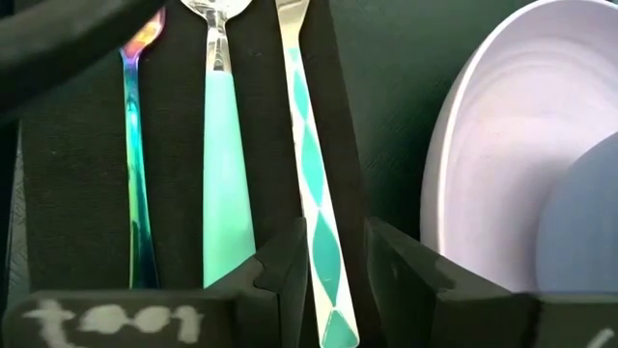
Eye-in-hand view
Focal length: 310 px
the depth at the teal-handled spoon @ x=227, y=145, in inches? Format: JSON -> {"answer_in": 5.0}
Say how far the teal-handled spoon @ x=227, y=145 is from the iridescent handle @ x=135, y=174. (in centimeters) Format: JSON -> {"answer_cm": 3.5}
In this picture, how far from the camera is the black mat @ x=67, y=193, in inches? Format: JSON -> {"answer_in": 4.2}
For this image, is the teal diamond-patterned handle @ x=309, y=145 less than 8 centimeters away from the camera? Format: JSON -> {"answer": false}
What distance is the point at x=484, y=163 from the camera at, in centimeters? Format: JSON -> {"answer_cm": 17.1}
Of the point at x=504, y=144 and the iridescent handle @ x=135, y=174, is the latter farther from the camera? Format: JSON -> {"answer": false}
